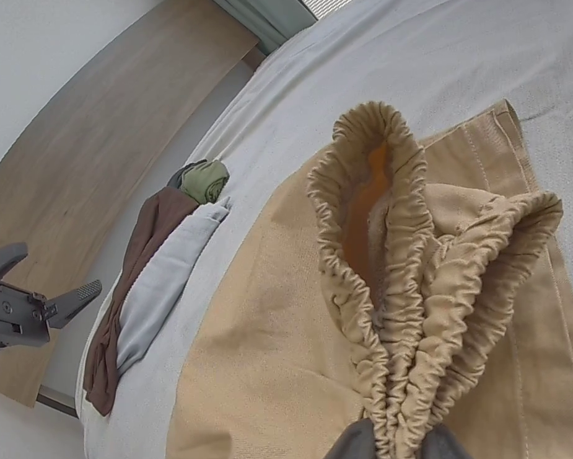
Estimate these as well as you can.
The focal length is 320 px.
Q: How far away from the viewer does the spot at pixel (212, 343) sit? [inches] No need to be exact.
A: approx. 7 inches
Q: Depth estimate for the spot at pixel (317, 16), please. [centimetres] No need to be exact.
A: approx. 121 centimetres
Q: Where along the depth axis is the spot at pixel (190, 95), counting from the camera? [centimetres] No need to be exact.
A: approx. 116 centimetres
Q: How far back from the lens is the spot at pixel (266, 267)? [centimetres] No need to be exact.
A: approx. 19 centimetres
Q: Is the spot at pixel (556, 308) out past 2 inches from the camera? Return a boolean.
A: true
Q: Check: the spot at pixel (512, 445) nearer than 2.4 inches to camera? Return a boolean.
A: false
